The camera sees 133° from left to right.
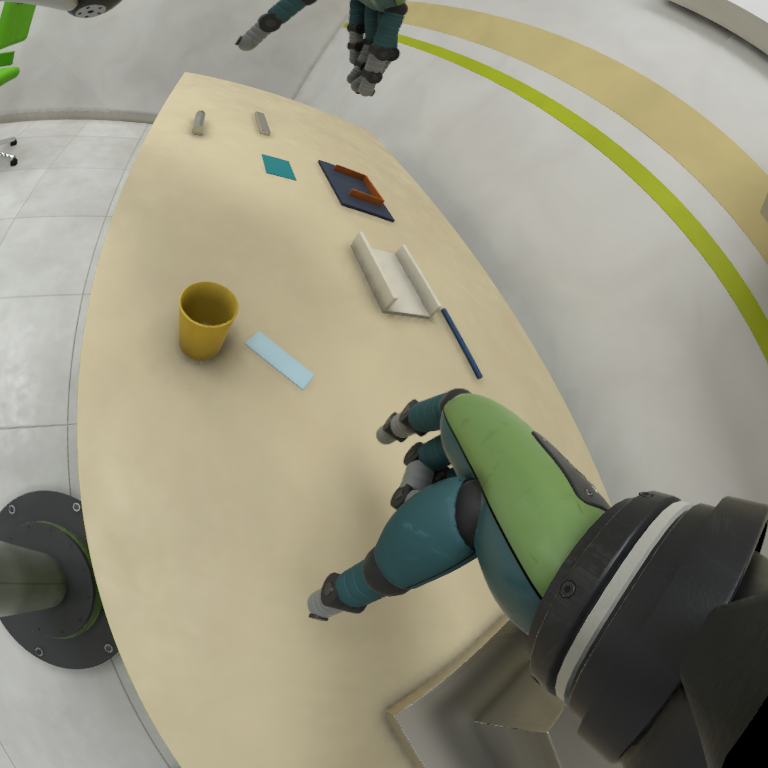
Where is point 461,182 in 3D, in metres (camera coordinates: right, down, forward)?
(0.287, -0.745, 1.049)

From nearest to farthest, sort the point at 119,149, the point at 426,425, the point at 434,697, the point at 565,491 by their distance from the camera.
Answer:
the point at 565,491
the point at 426,425
the point at 434,697
the point at 119,149

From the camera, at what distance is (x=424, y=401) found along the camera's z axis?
0.168m

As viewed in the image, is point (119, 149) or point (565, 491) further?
point (119, 149)

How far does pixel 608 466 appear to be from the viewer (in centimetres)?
74.1

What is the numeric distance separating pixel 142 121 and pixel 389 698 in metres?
3.654

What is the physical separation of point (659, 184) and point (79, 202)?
2.534 metres

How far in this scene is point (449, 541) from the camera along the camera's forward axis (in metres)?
0.089

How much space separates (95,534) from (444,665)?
31.7cm

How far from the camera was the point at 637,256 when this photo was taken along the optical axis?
25.37 inches

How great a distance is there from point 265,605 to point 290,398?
7.32 inches

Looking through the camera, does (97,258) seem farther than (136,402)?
Yes

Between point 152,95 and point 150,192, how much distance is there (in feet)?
9.845

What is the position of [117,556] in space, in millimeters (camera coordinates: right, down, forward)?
(-181, 117, 152)

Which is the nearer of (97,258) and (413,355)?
(413,355)

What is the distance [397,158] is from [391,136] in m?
0.169

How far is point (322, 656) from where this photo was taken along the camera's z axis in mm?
192

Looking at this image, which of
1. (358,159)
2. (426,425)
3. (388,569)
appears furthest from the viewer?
(358,159)

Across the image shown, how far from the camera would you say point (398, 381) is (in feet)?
1.337

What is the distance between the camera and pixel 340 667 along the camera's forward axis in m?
0.193

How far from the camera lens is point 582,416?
0.803 m

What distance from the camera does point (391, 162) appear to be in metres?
1.026

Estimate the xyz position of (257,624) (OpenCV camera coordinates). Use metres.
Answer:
(-0.091, 0.174, 0.183)
